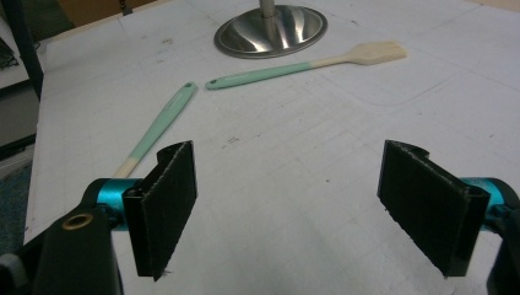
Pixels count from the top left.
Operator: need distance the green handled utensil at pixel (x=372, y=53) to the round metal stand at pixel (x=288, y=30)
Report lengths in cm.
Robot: 11.0 cm
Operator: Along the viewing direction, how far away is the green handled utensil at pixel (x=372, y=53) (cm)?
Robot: 26.7 cm
